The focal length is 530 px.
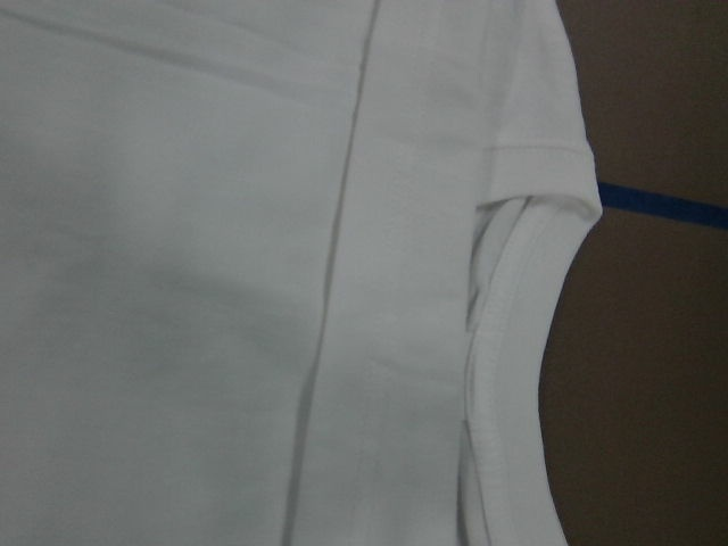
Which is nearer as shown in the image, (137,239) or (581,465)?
(137,239)

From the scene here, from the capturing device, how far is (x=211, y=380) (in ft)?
0.516

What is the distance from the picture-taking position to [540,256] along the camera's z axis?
0.196 m

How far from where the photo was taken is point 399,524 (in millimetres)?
167

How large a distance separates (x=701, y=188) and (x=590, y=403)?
0.361ft

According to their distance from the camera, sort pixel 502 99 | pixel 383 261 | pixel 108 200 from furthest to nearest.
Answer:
pixel 502 99 > pixel 383 261 > pixel 108 200

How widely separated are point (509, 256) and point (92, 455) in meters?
0.148

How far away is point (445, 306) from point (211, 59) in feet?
0.372

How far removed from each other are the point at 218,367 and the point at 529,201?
12.7 cm

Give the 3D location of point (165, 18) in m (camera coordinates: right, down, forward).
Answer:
(-0.065, -0.082, 0.170)

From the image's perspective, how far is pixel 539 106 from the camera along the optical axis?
0.208m

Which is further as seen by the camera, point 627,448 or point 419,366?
point 627,448

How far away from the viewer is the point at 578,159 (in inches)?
8.17

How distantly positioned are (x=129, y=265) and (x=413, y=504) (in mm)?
115

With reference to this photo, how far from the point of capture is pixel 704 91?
0.238m

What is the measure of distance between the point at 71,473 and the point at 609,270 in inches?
7.70

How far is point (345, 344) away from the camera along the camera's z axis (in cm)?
17.0

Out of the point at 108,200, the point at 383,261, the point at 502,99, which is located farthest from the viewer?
the point at 502,99

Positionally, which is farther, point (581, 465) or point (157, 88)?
point (581, 465)

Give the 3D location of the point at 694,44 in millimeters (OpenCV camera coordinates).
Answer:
(151, -104, 241)

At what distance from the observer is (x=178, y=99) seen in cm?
16.7

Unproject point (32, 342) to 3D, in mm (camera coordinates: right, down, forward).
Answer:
(-92, 20, 146)

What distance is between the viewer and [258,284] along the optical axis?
0.165 meters
